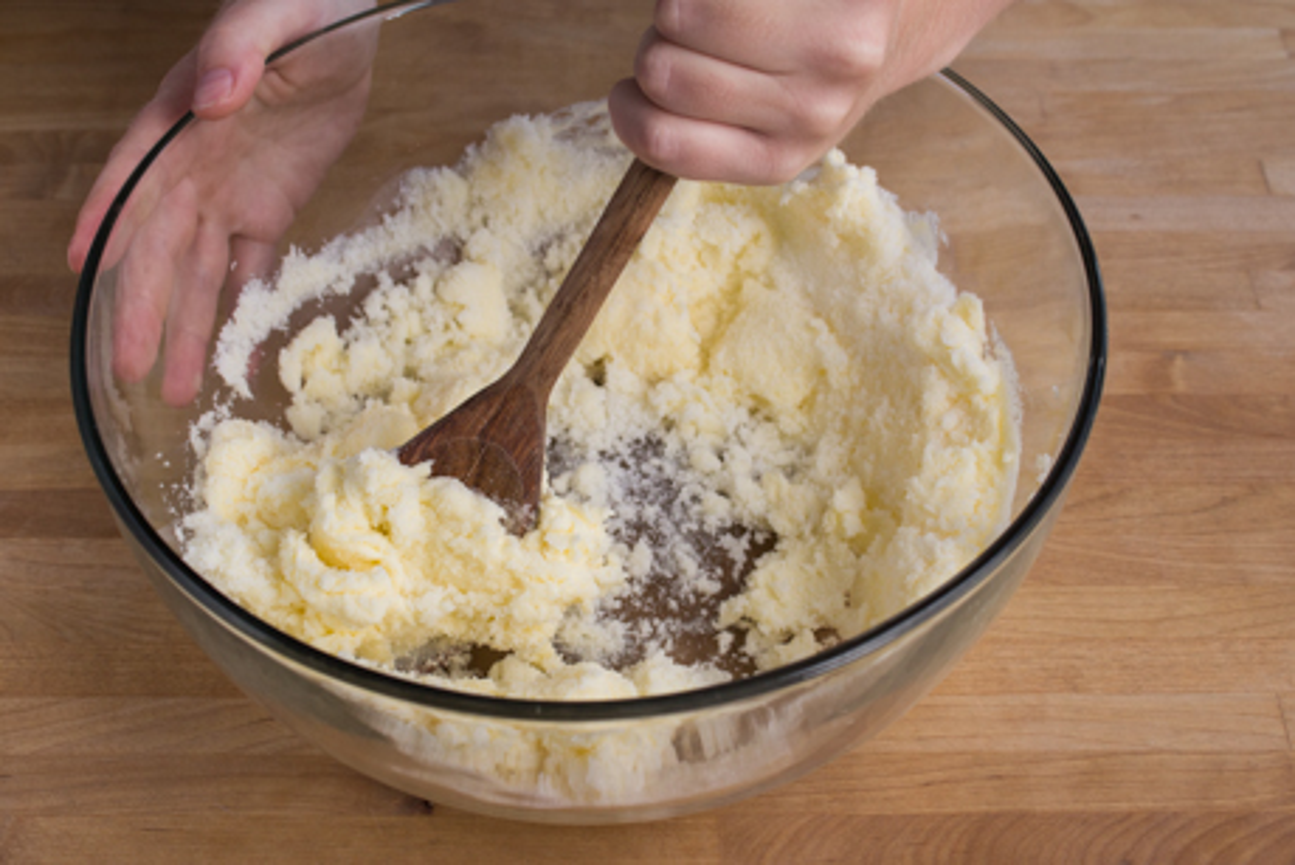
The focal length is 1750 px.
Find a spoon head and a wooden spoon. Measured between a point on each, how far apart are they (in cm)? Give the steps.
Spoon head: at (491, 449), depth: about 44.3 cm
Wooden spoon: at (525, 390), depth: about 44.8 cm
Difference in the image plane: about 1.7 cm
Depth difference = 44.8 - 44.3 = 0.5 cm
Straight-line distance = sqrt(difference in the image plane^2 + depth difference^2) = sqrt(1.7^2 + 0.5^2) = 1.8 cm
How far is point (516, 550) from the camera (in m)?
0.43
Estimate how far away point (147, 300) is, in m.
0.45
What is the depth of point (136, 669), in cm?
45.0
